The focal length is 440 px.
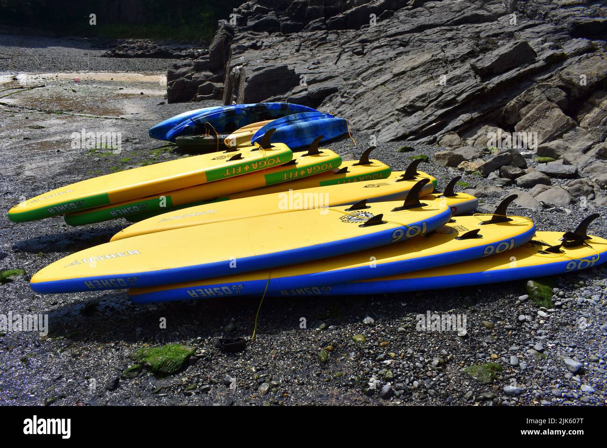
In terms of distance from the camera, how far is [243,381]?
3199 mm

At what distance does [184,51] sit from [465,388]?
30033 mm

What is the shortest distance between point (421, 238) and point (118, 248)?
2997mm

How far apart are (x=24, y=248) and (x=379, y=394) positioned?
183 inches

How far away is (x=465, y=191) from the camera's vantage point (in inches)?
254

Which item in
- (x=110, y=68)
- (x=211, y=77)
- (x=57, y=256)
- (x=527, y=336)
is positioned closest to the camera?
(x=527, y=336)

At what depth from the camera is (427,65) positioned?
10.8 m

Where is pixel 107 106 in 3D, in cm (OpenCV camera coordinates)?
(-664, -398, 1474)

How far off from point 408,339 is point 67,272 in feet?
9.72

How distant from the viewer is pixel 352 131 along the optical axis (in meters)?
10.4

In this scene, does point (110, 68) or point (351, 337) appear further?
point (110, 68)

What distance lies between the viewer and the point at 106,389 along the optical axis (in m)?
3.13

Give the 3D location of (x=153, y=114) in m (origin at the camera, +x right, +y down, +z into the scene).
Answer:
(-4.76, -3.46, 13.82)

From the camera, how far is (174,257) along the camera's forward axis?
3.98m

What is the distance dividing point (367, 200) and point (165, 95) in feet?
47.5

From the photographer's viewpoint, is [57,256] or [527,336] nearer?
[527,336]

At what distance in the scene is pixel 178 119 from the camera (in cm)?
1049

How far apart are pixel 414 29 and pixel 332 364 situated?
512 inches

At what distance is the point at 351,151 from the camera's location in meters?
8.98

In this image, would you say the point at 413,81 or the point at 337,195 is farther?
the point at 413,81

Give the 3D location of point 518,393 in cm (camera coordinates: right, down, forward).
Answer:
(150, 118, 303)
